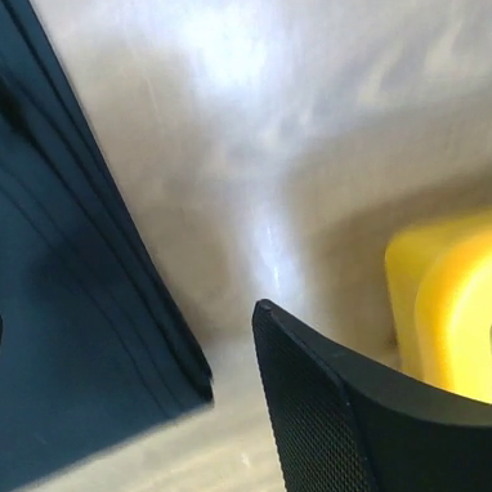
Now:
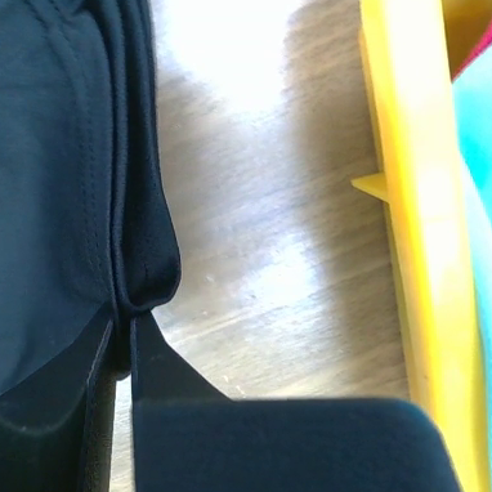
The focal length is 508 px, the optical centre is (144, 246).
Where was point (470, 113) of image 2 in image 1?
out of view
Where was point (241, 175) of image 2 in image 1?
hidden
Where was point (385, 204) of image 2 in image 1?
hidden
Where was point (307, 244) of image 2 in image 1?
hidden
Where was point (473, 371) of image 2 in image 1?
out of view
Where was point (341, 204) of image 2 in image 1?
hidden
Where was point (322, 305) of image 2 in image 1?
hidden
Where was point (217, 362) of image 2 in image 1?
out of view
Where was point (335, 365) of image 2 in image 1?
out of view
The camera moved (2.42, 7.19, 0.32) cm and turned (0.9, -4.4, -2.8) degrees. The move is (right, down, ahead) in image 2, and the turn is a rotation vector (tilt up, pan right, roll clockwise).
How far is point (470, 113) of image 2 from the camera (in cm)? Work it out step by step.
In image 1: out of view, so can't triangulate
Depth by eye: about 11.0 cm
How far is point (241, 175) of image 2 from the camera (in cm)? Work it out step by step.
In image 1: hidden, so can't triangulate
Depth by eye: about 17.1 cm
